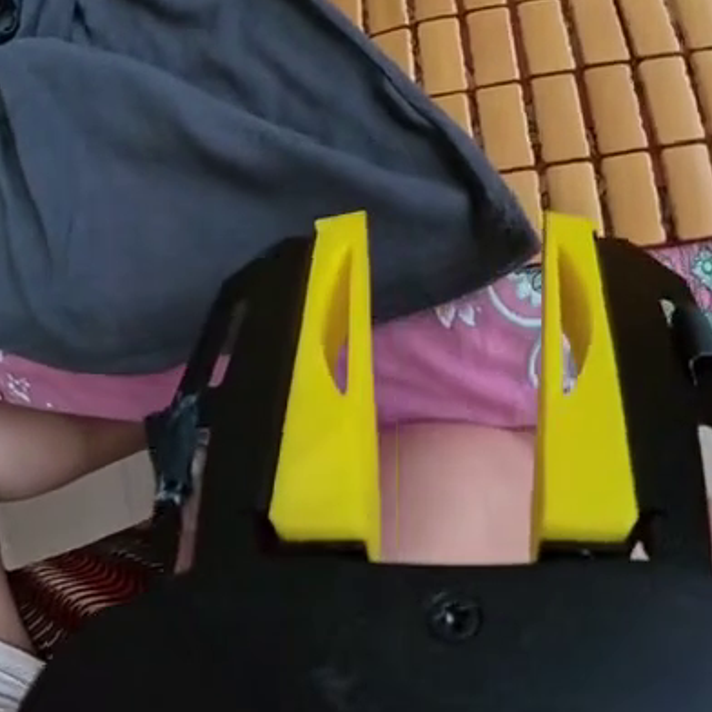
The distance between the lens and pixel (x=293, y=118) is 0.216 m.
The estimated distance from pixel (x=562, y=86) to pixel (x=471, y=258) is 0.084 m.
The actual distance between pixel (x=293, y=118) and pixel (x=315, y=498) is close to 0.194 m.
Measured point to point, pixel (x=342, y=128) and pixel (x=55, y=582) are 0.529 m apart.
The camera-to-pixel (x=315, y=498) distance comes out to 0.071 m.
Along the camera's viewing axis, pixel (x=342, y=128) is 0.207 m out.
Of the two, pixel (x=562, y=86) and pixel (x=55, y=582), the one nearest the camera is pixel (x=562, y=86).
